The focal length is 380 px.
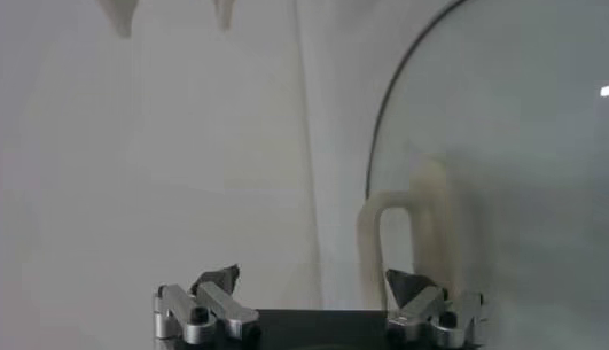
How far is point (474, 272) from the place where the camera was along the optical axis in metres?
0.25

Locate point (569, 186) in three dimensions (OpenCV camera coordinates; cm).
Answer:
(11.4, 0.5, 16.2)

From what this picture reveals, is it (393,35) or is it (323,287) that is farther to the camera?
(323,287)

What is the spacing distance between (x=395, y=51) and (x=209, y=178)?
31.5 centimetres

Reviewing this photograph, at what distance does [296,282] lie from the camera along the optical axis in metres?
0.53

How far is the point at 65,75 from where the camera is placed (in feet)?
1.55

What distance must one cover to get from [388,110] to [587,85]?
0.16m

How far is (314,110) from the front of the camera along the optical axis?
0.49m

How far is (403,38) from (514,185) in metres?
0.14

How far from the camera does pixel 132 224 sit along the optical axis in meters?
0.48

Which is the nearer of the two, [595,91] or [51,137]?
[595,91]

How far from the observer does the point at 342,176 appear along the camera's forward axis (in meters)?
0.42

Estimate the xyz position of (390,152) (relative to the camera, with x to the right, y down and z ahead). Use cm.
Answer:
(6.9, -1.8, 30.6)

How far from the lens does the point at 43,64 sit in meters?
0.47

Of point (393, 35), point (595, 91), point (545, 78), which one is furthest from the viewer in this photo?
point (393, 35)

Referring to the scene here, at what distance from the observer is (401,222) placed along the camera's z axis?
0.30m

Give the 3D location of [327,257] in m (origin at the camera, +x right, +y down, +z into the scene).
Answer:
(0.030, 0.109, 0.499)

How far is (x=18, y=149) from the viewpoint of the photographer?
1.494 ft

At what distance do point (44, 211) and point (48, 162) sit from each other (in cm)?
6.2

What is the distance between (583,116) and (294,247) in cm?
41.8

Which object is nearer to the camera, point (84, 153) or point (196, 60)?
point (84, 153)

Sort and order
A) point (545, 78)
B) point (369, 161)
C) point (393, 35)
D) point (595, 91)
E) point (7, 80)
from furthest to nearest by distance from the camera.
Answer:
point (7, 80)
point (369, 161)
point (393, 35)
point (545, 78)
point (595, 91)

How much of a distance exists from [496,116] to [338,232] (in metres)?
0.27
